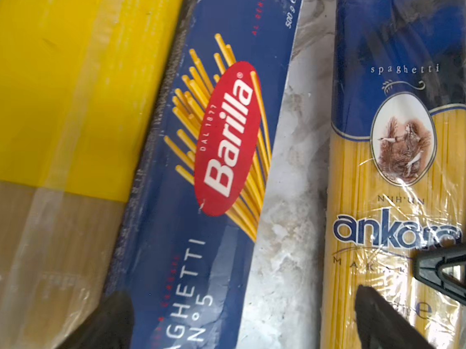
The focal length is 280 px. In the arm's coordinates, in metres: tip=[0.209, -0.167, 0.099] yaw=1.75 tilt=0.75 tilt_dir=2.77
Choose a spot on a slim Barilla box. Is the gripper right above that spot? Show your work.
Slim Barilla box: pixel (180, 266)
Spot straight below the gripper: (200, 265)
Error right in the picture ~ -0.010 m
Error up in the picture ~ 0.001 m
Picture right, in the arm's axes = (cos(yaw), sin(yaw)) = (cos(1.75), sin(1.75)) = (-0.178, 0.984)
Picture up, in the arm's axes = (-sin(yaw), cos(yaw)) = (-0.984, -0.178)
Move = error right * picture right + error up * picture up = -0.010 * (-0.178, 0.984) + 0.001 * (-0.984, -0.178) = (0.001, -0.010) m
Target = tip + move = (0.209, -0.167) + (0.001, -0.010) = (0.210, -0.177) m
Length of the move = sqrt(0.001**2 + (-0.010)**2) = 0.010 m
Lined up (within 0.02 m)? 0.010 < 0.02, so yes
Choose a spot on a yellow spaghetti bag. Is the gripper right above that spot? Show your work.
Yellow spaghetti bag: pixel (399, 109)
Spot straight below the gripper: (200, 265)
Error right in the picture ~ 0.131 m
Error up in the picture ~ 0.087 m
Picture right, in the arm's axes = (cos(yaw), sin(yaw)) = (cos(1.75), sin(1.75)) = (-0.178, 0.984)
Picture up, in the arm's axes = (-sin(yaw), cos(yaw)) = (-0.984, -0.178)
Move = error right * picture right + error up * picture up = 0.131 * (-0.178, 0.984) + 0.087 * (-0.984, -0.178) = (-0.109, 0.113) m
Target = tip + move = (0.209, -0.167) + (-0.109, 0.113) = (0.100, -0.054) m
Length of the move = sqrt((-0.109)**2 + 0.113**2) = 0.157 m
Lined up (within 0.02 m)? 0.157 >= 0.02, so no
